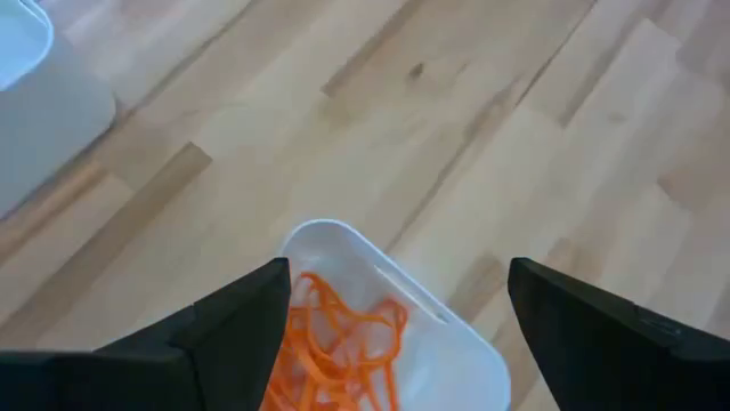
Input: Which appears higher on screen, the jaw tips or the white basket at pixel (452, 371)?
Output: The jaw tips.
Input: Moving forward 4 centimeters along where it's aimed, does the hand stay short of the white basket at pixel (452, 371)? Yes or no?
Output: Yes.
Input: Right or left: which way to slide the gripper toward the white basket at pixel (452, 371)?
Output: Right.
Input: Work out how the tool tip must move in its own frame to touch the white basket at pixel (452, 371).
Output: 4.9 centimeters right / 14.1 centimeters down / 10.9 centimeters forward.
